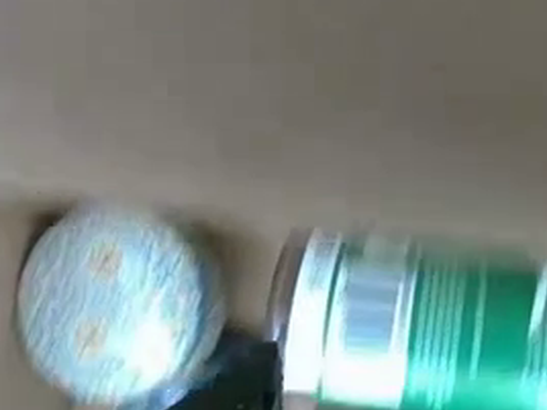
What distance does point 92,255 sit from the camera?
0.210 m

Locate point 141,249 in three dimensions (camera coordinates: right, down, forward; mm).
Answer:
(-39, 14, 208)

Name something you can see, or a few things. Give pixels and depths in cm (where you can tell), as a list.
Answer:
- green-banded cylindrical container (429, 341)
- round pale cap (115, 300): 20.9 cm

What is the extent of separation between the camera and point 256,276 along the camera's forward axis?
0.750 ft

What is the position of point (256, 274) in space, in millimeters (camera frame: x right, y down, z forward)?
(-5, 24, 229)

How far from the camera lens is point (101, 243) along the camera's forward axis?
21.0 centimetres

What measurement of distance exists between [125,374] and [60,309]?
28 millimetres

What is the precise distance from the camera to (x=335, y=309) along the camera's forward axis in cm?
17.6

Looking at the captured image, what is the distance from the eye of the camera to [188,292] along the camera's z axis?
20.5cm

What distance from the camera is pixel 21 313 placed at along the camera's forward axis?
21.5cm

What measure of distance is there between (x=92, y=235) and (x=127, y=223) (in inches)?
0.45

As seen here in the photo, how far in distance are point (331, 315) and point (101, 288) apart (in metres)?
0.075

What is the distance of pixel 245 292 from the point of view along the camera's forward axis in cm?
22.9

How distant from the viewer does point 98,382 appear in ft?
0.687
